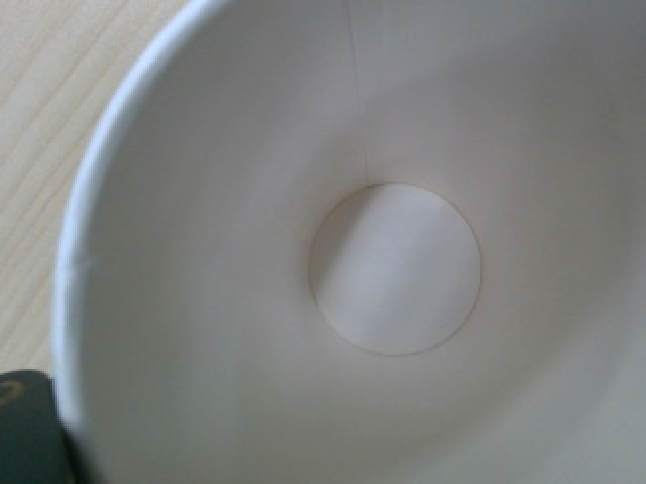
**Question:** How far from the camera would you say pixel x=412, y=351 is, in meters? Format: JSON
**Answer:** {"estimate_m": 0.134}

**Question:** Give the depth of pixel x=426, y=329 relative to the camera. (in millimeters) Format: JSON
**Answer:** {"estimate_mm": 134}

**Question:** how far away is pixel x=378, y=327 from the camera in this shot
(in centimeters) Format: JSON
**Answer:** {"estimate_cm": 13.6}

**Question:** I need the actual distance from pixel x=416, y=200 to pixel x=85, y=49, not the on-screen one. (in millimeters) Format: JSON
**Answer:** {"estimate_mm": 132}

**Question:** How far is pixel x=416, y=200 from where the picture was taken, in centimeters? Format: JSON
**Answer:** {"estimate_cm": 13.2}

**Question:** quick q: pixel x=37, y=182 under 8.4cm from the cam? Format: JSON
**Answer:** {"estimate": false}

